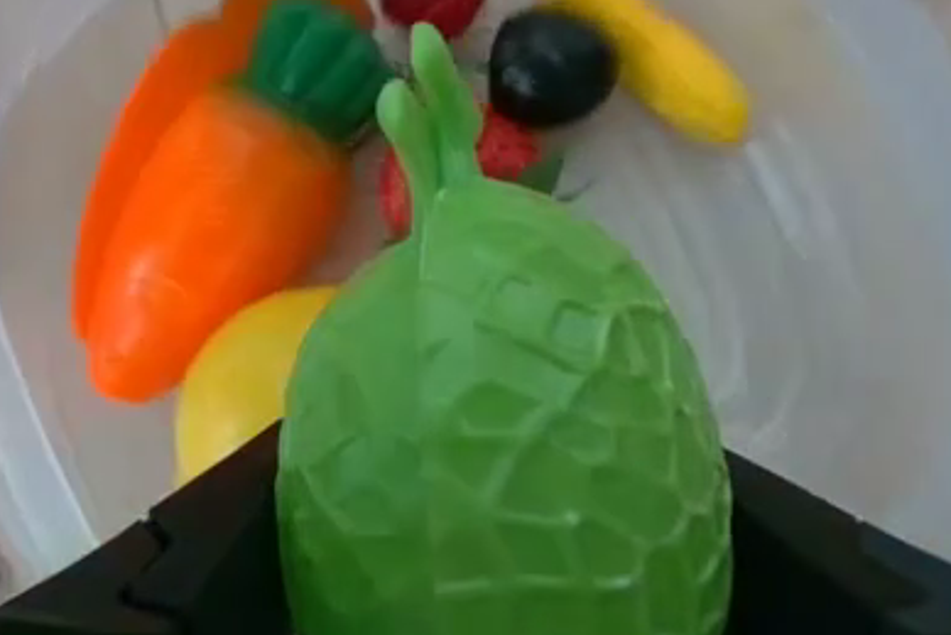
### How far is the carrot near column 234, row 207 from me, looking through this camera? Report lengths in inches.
6.9 in

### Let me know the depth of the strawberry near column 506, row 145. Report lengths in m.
0.182 m

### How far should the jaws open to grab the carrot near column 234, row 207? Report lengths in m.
0.043 m

